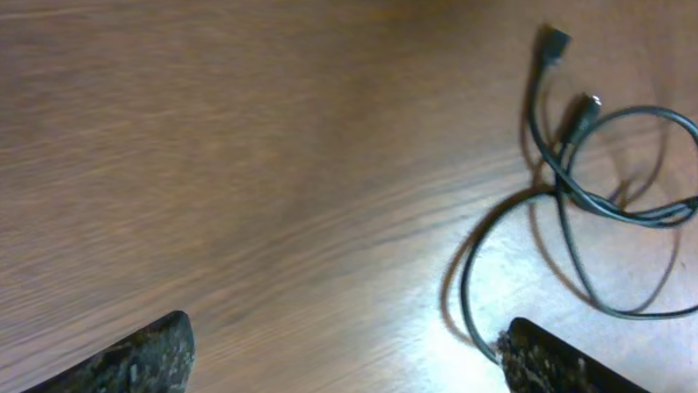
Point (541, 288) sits 29.0 centimeters from the camera.
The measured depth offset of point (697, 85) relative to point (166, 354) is 26.0 centimeters.
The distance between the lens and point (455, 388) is 26.7 centimeters.
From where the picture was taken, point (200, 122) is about 19.7 centimeters away.
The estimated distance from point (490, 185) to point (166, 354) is 23.5 centimeters.
